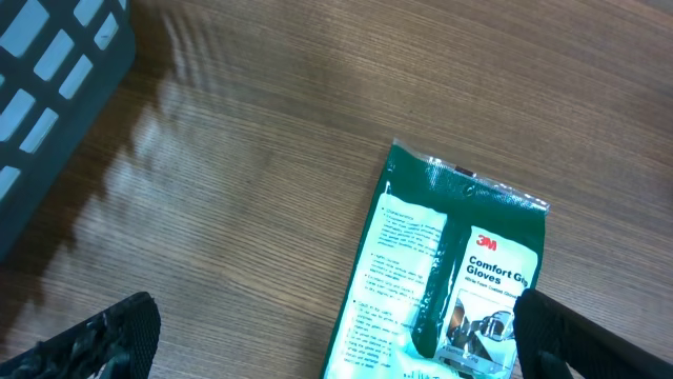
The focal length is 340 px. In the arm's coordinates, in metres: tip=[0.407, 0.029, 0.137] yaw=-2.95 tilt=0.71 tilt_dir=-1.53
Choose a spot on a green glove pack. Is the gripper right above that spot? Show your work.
Green glove pack: pixel (447, 266)
Spot straight below the gripper: (308, 289)
Gap right in the image ≈ 0.095 m
Gap up in the image ≈ 0.016 m
Image right, in the arm's axes = (cos(yaw), sin(yaw)) = (cos(-2.95), sin(-2.95)) = (-0.982, -0.190)
Image up, in the arm's axes = (-sin(yaw), cos(yaw)) = (0.190, -0.982)
Move = gap right × image right + gap up × image up = 0.095 × (-0.982, -0.190) + 0.016 × (0.190, -0.982) = (-0.090, -0.034) m
Goal = tip + move = (0.407, 0.029) + (-0.090, -0.034) = (0.317, -0.005) m
Length of the move = √((-0.090)² + (-0.034)²) = 0.096 m
Lined up (within 0.02 m)? 0.096 ≥ 0.02, so no
